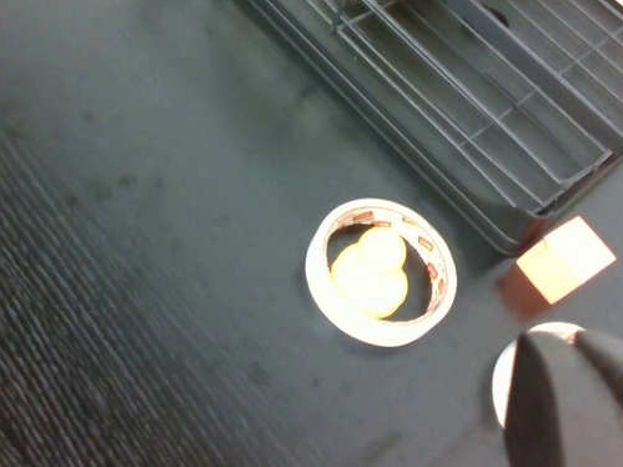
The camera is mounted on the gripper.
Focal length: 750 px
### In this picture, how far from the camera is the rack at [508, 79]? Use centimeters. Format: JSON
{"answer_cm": 60.3}

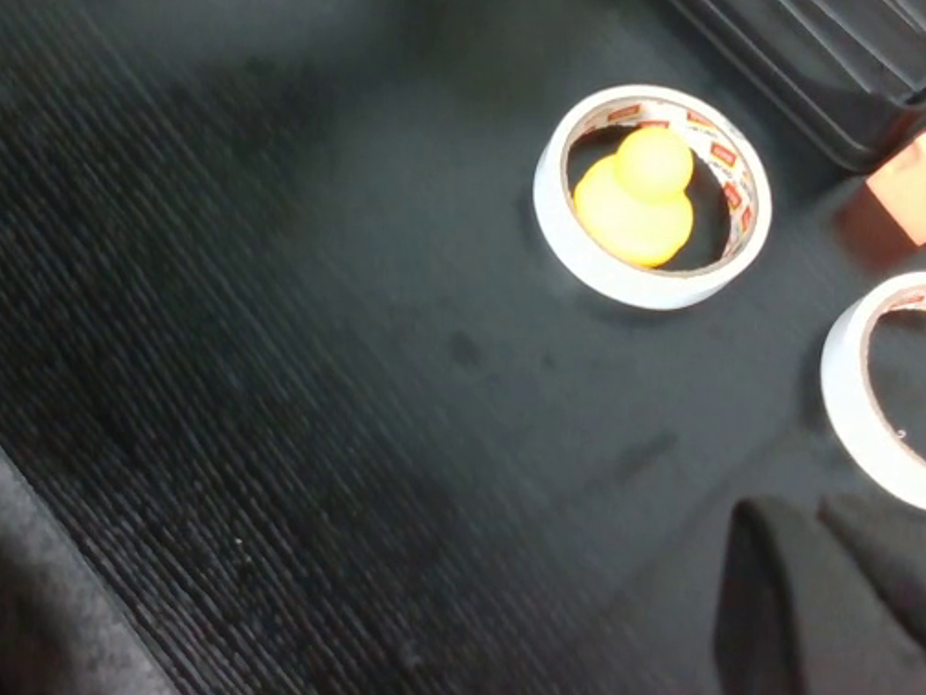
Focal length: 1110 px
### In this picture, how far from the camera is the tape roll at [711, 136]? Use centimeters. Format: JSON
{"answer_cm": 45.9}

